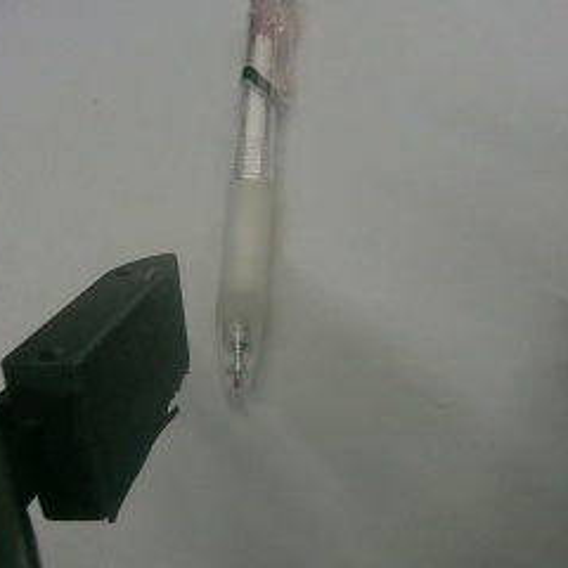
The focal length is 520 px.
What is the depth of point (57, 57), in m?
0.190
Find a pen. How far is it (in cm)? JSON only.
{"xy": [266, 74], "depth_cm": 14.8}
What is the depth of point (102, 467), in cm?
6.7
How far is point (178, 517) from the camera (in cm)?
10.3
